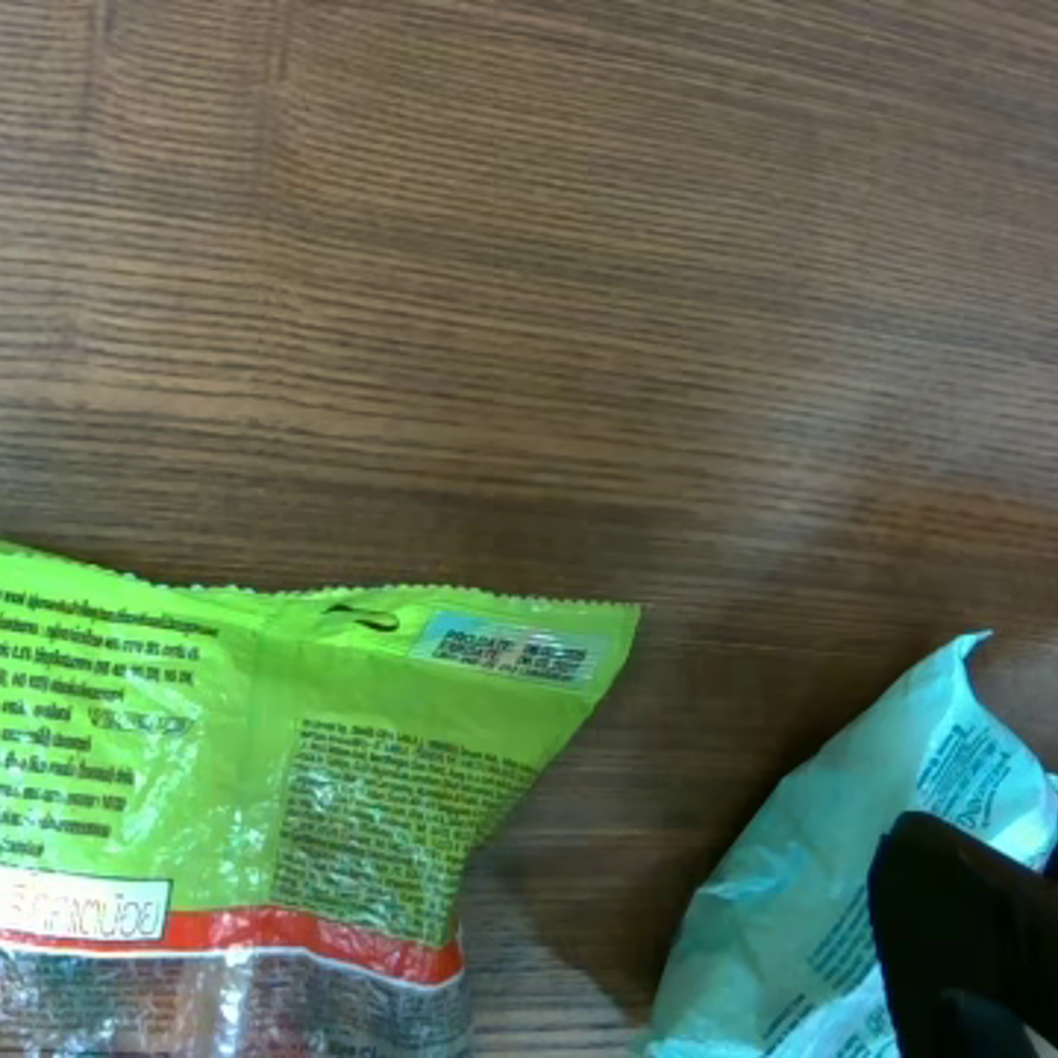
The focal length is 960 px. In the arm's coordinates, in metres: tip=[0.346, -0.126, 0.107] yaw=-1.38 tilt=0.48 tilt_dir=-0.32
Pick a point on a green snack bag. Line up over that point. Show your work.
Green snack bag: at (218, 765)
Going straight down, the gripper lands at: (280, 687)
Offset right in the picture ≈ -0.012 m
Offset up in the picture ≈ -0.015 m
Picture right, in the arm's axes = (cos(yaw), sin(yaw)) = (cos(-1.38), sin(-1.38)) = (0.190, -0.982)
Picture up, in the arm's axes = (-sin(yaw), cos(yaw)) = (0.982, 0.190)
Move = offset right × picture right + offset up × picture up = -0.012 × (0.190, -0.982) + (-0.015) × (0.982, 0.190) = (-0.017, 0.009) m
New position = tip + move = (0.346, -0.126) + (-0.017, 0.009) = (0.329, -0.117) m
Length of the move = √((-0.017)² + 0.009²) = 0.019 m
Lined up before moving (within 0.02 m)? 0.019 < 0.02, so yes
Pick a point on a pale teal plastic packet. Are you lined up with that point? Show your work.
Pale teal plastic packet: at (774, 980)
Going straight down, the gripper lands at: (280, 687)
Offset right in the picture ≈ 0.111 m
Offset up in the picture ≈ -0.072 m
Picture right, in the arm's axes = (cos(yaw), sin(yaw)) = (cos(-1.38), sin(-1.38)) = (0.190, -0.982)
Picture up, in the arm's axes = (-sin(yaw), cos(yaw)) = (0.982, 0.190)
Move = offset right × picture right + offset up × picture up = 0.111 × (0.190, -0.982) + (-0.072) × (0.982, 0.190) = (-0.050, -0.123) m
New position = tip + move = (0.346, -0.126) + (-0.050, -0.123) = (0.296, -0.249) m
Length of the move = √((-0.050)² + (-0.123)²) = 0.133 m
Lined up (within 0.02 m)? 0.133 ≥ 0.02, so no
